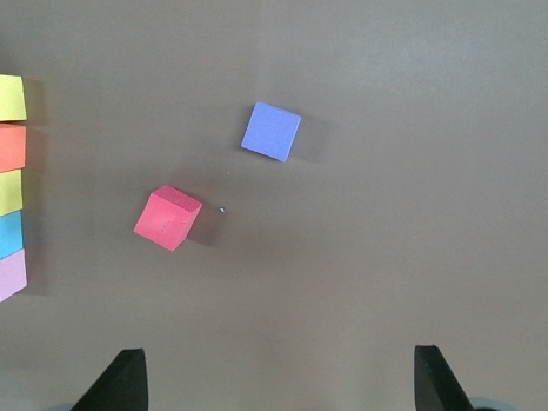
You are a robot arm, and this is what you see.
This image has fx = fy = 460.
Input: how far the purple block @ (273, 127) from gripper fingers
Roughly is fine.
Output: around 0.44m
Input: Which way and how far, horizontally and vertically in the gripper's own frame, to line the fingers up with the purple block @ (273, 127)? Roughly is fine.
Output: 0.03m to the left / 0.09m up
